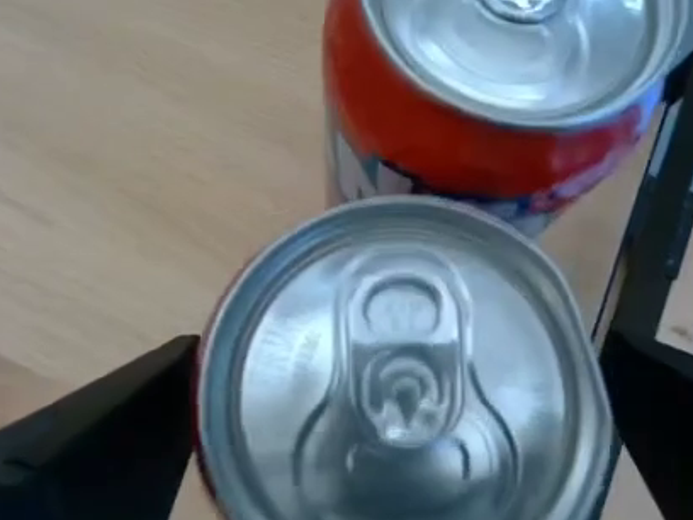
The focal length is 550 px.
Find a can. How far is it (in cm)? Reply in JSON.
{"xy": [406, 418], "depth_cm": 7.7}
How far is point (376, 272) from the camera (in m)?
0.083
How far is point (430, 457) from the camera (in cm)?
7.7
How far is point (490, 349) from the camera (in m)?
0.083
